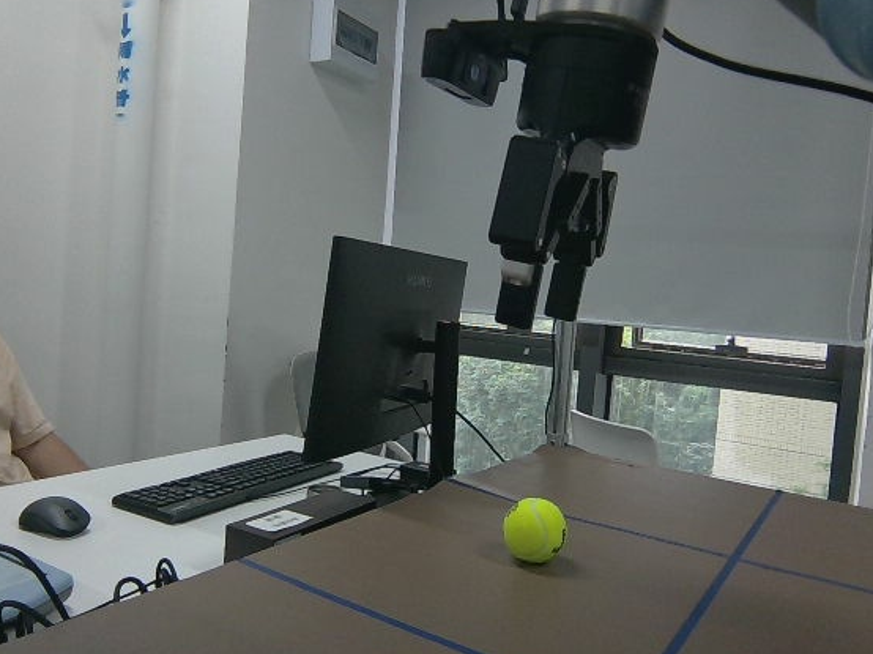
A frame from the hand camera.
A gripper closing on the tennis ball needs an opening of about 6.8 centimetres.
